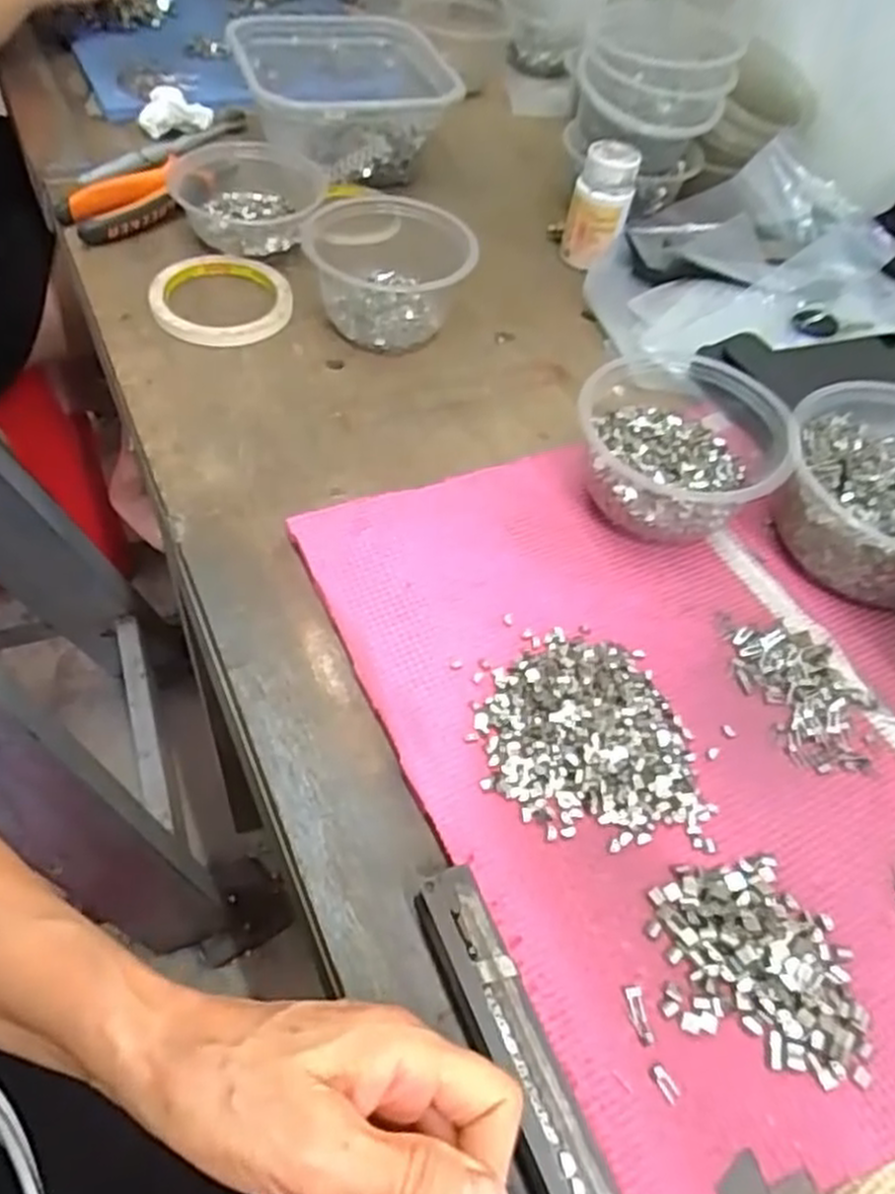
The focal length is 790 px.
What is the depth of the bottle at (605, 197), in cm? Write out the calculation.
Opposite edges: (619, 141), (579, 270)
Real size ≈ 10.5 cm
Apparent size = √((619 − 579)² + (270 − 141)²) = 135 px
Depth = focal length × real size ÷ apparent size = 790 × 10.5 ÷ 135 = 61.4 cm
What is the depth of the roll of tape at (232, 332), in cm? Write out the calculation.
Opposite edges: (148, 301), (293, 301)
Real size ≈ 10.4 cm
Apparent size = 293 − 148 = 145 px
Depth = focal length × real size ÷ apparent size = 790 × 10.4 ÷ 145 = 56.7 cm
